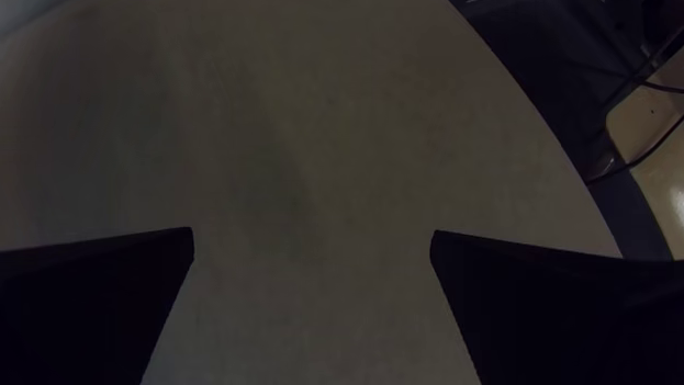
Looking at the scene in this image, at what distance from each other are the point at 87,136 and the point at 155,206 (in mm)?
87

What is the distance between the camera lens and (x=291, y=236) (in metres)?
0.224

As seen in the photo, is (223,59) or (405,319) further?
(223,59)

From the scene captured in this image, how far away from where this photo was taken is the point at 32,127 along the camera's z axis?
232 mm

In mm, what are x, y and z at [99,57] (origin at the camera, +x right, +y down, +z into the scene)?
(-205, -110, 257)

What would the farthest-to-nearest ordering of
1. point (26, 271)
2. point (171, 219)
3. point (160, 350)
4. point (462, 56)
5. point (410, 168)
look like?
point (462, 56), point (410, 168), point (171, 219), point (160, 350), point (26, 271)

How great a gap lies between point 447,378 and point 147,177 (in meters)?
0.229

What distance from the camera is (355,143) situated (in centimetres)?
24.6

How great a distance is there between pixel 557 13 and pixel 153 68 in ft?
6.243

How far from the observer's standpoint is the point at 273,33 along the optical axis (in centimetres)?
27.1

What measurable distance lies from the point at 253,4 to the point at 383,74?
12.7cm

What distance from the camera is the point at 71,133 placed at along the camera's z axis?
0.767 ft

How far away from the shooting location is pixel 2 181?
0.216 m

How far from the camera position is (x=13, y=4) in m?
0.249

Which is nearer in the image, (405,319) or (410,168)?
(405,319)

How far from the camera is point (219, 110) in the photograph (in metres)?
0.247

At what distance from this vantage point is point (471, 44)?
0.918ft

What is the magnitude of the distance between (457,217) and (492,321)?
0.160m

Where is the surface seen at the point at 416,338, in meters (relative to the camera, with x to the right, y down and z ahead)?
(0.045, 0.087, 0.209)

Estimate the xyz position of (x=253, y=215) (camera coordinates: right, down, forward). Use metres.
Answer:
(-0.054, 0.015, 0.226)

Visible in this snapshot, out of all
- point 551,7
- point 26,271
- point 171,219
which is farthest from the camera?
point 551,7

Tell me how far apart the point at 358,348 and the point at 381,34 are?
226mm

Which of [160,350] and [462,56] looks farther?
[462,56]
